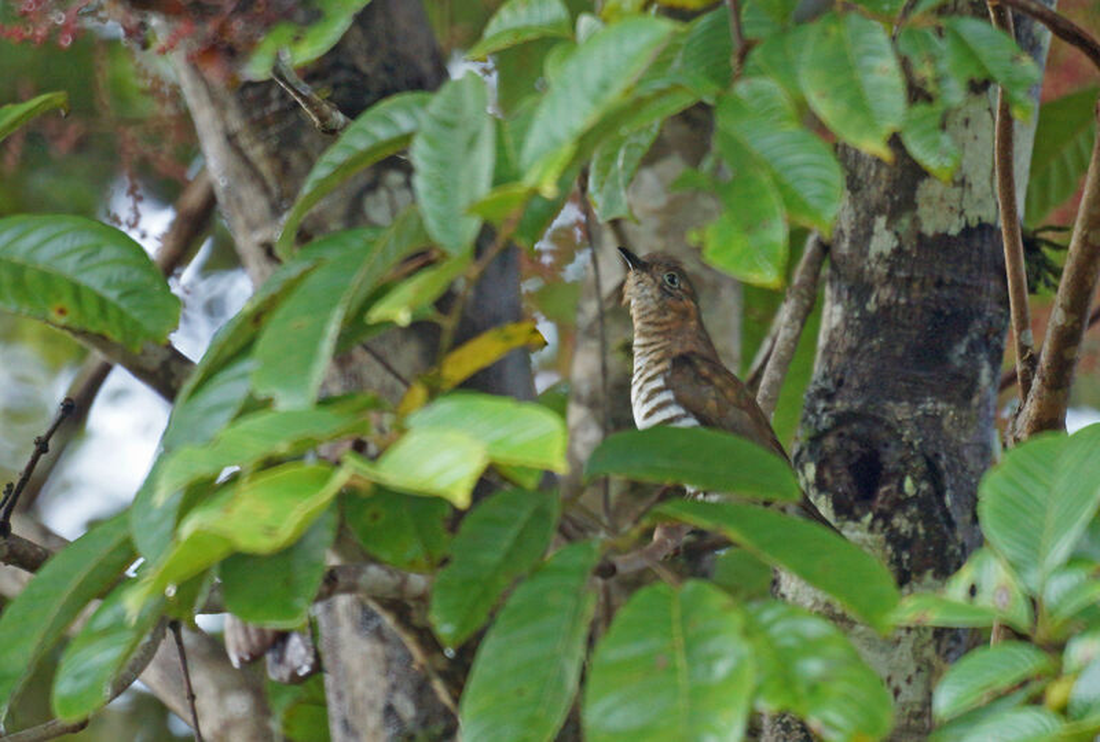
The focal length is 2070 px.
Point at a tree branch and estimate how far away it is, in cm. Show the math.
Pixel: (791, 322)
Edge pixels: (765, 414), (818, 235)
Size in pixels = √((818 − 765)² + (414 − 235)²) = 187 px
True size ≈ 8.6 cm
Distance = focal length × true size ÷ size in pixels = 2070 × 8.6 ÷ 187 = 95.2 cm
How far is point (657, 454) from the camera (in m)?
0.641
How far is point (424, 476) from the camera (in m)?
0.558
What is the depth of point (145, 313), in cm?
68.0
